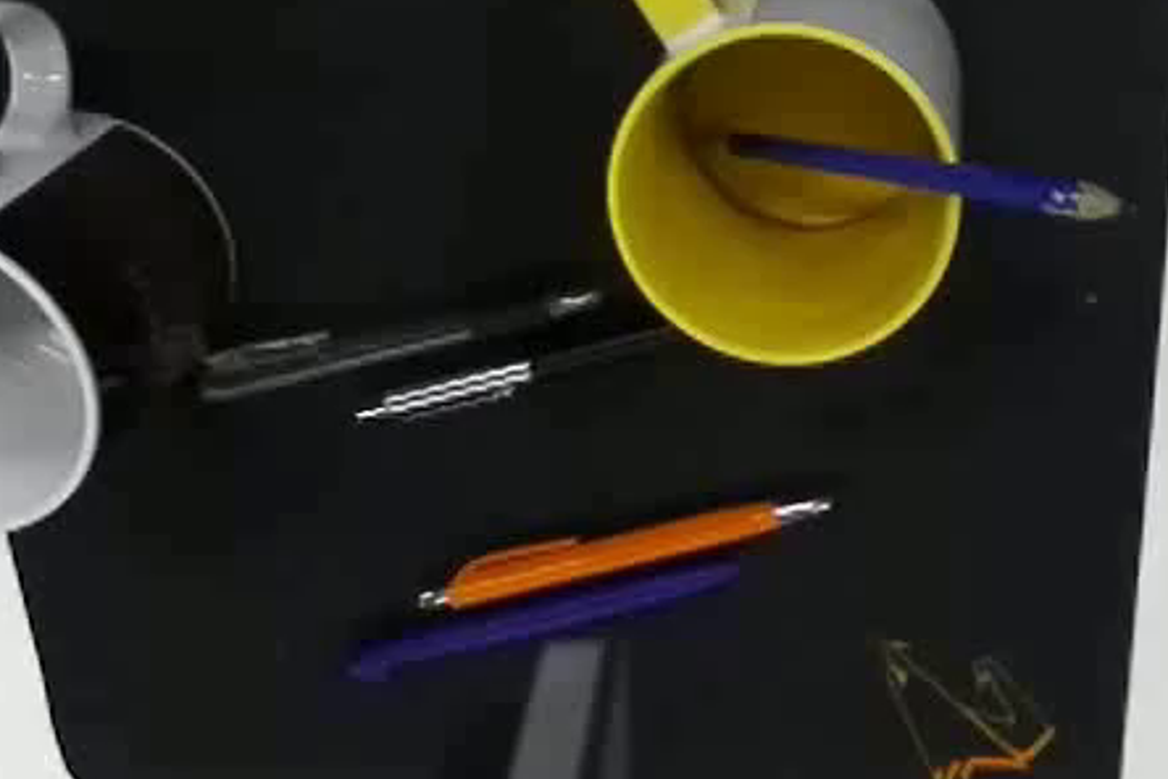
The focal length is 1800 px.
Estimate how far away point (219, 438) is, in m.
0.570
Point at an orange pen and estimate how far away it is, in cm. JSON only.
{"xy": [564, 561], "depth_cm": 56.7}
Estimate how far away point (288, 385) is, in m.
0.551
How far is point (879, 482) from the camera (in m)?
0.552
